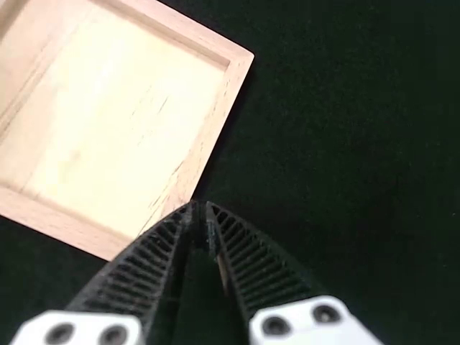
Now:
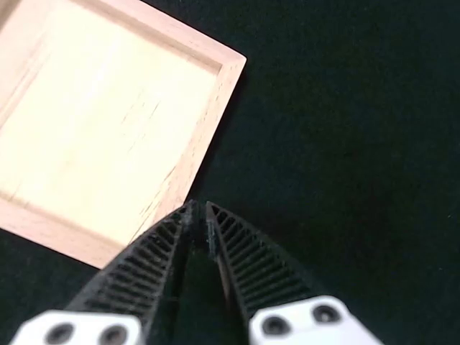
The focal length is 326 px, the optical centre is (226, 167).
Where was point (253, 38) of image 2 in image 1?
[260, 35]
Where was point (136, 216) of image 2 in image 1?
[144, 210]
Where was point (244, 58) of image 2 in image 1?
[252, 55]
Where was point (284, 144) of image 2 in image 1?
[291, 140]
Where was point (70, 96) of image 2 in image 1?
[79, 91]
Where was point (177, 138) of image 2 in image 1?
[184, 133]
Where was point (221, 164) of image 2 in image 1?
[228, 159]
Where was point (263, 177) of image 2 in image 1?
[269, 173]
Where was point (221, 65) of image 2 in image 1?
[228, 61]
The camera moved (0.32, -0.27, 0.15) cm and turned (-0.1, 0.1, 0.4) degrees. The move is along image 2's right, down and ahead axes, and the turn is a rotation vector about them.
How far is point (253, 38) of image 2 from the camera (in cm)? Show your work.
Same point in image 1: (260, 35)
Lens distortion: small
Corrected for the turn = (260, 35) rotated by (0.1, -0.1, -0.4) degrees = (259, 34)
Parallax in x = 259 - 253 = 6 px, too small to triangulate
Depth by eye: about 17.8 cm
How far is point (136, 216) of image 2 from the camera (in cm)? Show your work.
Same point in image 1: (144, 210)
Lens distortion: small
Corrected for the turn = (144, 210) rotated by (0.1, -0.1, -0.4) degrees = (144, 210)
Parallax in x = 144 - 136 = 8 px, too small to triangulate
Depth by eye: about 15.0 cm
